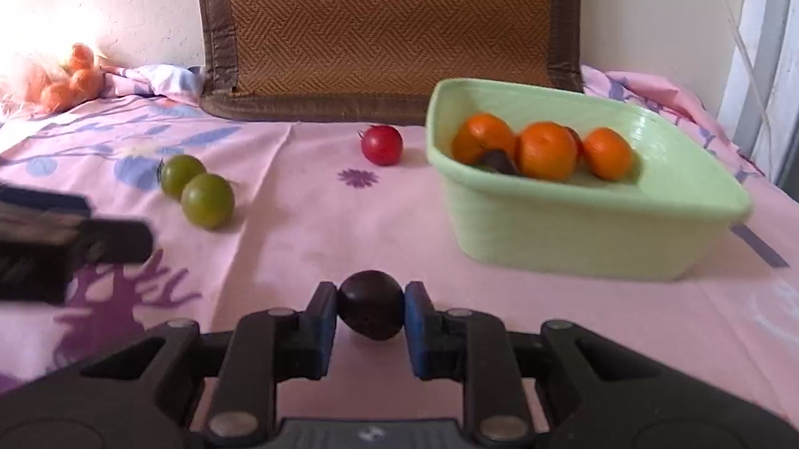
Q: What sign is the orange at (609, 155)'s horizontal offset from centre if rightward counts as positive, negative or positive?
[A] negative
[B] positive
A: [B] positive
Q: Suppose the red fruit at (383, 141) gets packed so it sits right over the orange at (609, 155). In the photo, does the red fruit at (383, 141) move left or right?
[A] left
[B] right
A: [B] right
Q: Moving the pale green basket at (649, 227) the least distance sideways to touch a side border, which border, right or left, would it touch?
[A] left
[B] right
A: [B] right
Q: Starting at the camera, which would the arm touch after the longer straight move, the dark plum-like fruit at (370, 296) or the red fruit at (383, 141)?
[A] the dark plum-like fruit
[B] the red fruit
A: [B] the red fruit
